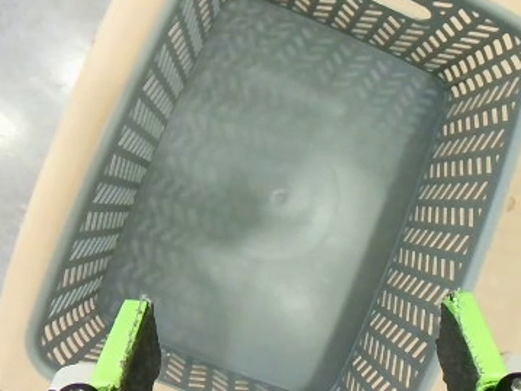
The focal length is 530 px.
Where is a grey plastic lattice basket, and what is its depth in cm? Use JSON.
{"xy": [295, 186], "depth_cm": 40.2}
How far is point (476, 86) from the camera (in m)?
0.37
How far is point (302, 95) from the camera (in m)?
0.41
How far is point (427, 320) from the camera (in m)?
0.30
